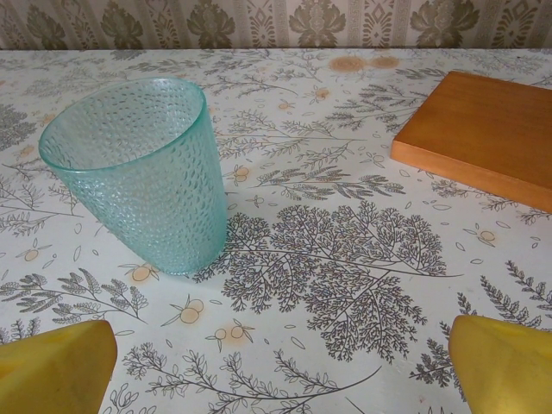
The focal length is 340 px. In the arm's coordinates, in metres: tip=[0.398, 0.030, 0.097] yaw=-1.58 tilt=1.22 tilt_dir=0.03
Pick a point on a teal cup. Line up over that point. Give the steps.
Teal cup: at (139, 172)
Going straight down, the gripper lands at: (302, 413)
Error right in the picture ≈ -0.055 m
Error up in the picture ≈ 0.064 m
Picture right, in the arm's axes = (cos(yaw), sin(yaw)) = (cos(-1.58), sin(-1.58)) = (-0.009, -1.000)
Picture up, in the arm's axes = (-sin(yaw), cos(yaw)) = (1.000, -0.009)
Move = error right × picture right + error up × picture up = -0.055 × (-0.009, -1.000) + 0.064 × (1.000, -0.009) = (0.064, 0.054) m
New position = tip + move = (0.398, 0.030) + (0.064, 0.054) = (0.462, 0.084) m
Distance to move = √(0.064² + 0.054²) = 0.084 m
Lined up to begin with (within 0.02 m)? 0.084 ≥ 0.02, so no
